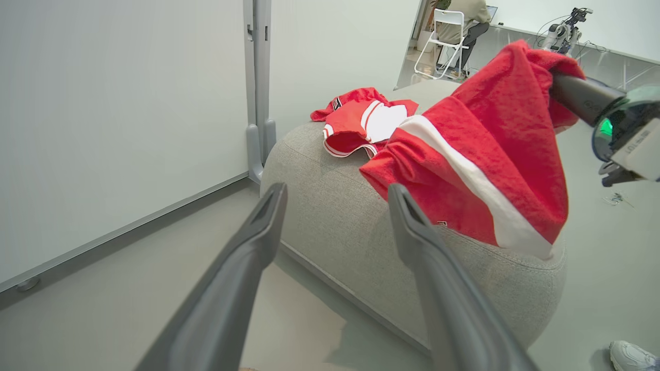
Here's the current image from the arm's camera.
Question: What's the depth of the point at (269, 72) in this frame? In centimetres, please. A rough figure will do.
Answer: 72 centimetres

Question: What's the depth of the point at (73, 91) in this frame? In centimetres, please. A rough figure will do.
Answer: 40 centimetres

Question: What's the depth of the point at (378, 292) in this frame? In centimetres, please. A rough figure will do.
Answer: 43 centimetres

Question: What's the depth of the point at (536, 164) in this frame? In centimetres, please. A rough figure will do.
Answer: 18 centimetres

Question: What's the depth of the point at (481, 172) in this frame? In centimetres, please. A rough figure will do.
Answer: 18 centimetres

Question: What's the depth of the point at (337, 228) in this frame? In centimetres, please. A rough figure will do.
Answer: 43 centimetres

